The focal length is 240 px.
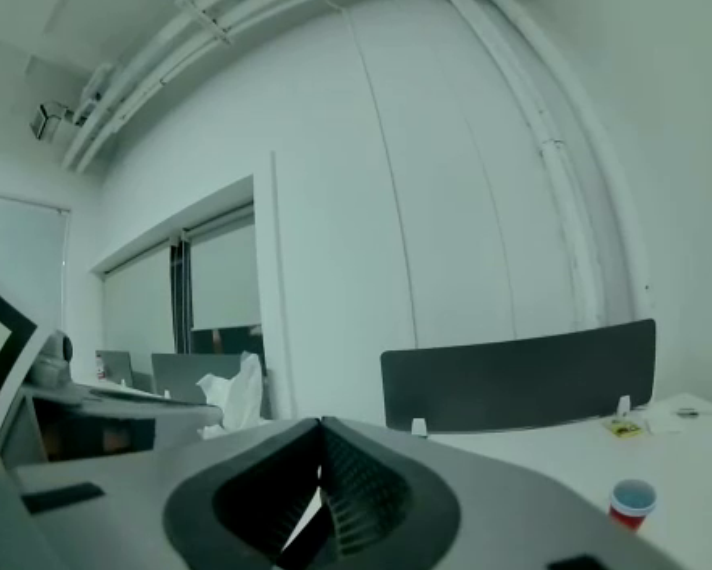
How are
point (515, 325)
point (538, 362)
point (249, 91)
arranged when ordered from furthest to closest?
point (249, 91), point (515, 325), point (538, 362)

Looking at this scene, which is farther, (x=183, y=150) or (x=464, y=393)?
(x=183, y=150)

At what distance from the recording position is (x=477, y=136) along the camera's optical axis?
29.16 inches

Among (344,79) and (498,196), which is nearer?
(498,196)

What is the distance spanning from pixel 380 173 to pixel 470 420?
32.26 inches

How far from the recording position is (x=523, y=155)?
695 mm

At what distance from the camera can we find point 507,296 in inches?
27.02

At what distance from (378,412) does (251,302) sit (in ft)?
2.62

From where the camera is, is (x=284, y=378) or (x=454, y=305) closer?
(x=454, y=305)

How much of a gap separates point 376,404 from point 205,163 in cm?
141.6

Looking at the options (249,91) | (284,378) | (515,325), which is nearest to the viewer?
(515,325)

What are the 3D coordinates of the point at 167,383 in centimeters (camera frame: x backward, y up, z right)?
(-96.2, -49.5, -95.0)

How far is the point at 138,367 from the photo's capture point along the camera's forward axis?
1385mm

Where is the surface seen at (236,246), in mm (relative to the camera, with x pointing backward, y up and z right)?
(-1209, 216, -636)

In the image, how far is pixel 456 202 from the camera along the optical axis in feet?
2.46

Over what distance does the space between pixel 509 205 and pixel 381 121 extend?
541 mm

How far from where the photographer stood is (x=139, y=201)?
1319 millimetres

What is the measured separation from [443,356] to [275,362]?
597mm

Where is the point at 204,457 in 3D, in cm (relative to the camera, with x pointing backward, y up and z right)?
(-5.3, -5.1, -4.3)

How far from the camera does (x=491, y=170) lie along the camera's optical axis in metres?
0.72

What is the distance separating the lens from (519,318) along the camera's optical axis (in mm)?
672

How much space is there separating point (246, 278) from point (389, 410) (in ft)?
3.06

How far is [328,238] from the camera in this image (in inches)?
33.86
